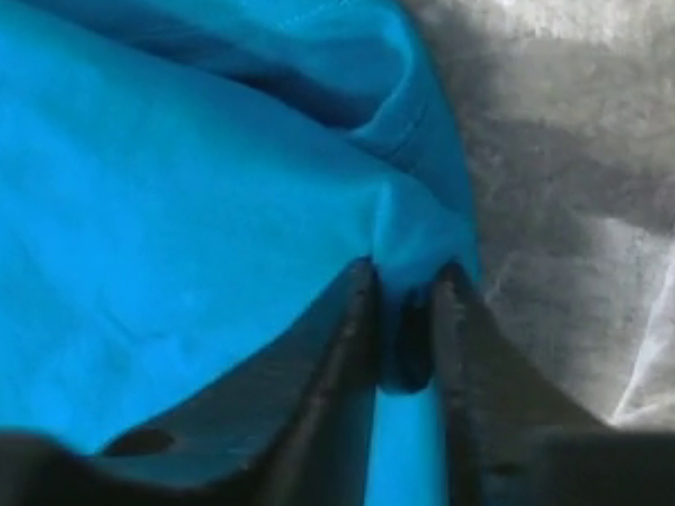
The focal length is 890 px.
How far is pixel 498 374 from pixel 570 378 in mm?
91

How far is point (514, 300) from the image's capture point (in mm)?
179

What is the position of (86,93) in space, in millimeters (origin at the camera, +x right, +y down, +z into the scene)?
(-53, -34, 193)

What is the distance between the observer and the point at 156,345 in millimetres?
222

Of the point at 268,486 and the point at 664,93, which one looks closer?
the point at 268,486

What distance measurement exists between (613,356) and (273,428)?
0.106m

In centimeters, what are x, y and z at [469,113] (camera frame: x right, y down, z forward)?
(2.5, -2.7, 16.6)

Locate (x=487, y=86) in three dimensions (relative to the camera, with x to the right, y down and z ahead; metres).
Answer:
(0.028, -0.031, 0.161)

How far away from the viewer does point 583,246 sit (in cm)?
16.2

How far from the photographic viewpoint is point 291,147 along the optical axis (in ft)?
0.550

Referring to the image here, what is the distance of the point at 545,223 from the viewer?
0.166 metres

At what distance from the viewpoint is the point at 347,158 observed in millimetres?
162

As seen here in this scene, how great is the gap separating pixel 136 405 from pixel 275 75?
0.347 ft

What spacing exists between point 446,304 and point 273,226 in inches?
2.51

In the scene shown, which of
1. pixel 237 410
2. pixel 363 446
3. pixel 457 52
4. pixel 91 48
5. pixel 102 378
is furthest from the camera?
pixel 102 378

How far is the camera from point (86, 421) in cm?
25.9

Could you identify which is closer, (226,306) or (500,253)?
(500,253)

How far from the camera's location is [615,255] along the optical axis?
159 millimetres

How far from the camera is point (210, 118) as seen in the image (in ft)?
0.579

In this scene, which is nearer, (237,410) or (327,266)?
(237,410)

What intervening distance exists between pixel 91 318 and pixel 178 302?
1.56 inches

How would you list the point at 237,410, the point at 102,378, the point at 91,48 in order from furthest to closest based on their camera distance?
1. the point at 102,378
2. the point at 91,48
3. the point at 237,410

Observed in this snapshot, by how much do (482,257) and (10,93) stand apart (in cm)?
11.3
